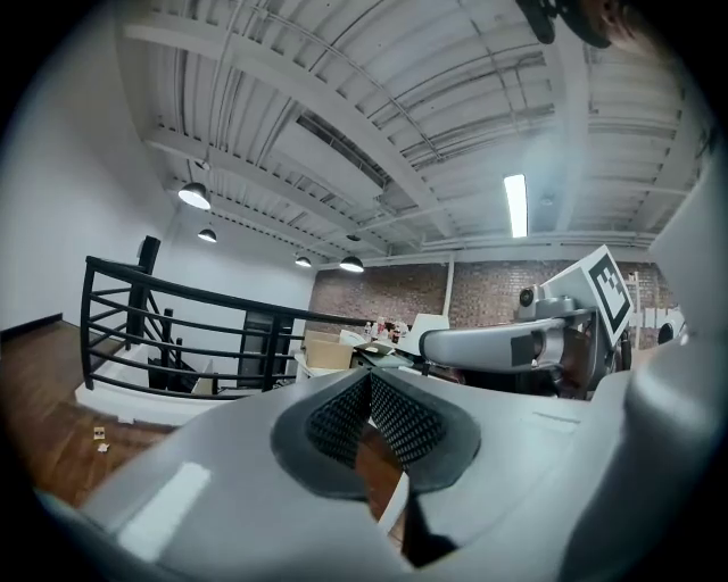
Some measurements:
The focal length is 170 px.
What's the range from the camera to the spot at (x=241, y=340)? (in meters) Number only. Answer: 5.24
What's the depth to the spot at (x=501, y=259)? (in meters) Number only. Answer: 2.67
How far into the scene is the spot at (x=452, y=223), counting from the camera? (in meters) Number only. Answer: 2.94
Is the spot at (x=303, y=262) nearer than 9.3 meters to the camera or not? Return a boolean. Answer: true
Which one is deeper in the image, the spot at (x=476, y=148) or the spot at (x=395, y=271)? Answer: spot at (x=395, y=271)
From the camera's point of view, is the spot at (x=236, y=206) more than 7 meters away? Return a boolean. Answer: false
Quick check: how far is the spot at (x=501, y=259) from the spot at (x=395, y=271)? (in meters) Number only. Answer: 2.44
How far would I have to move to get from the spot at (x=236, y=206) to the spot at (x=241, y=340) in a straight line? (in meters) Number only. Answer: 4.48
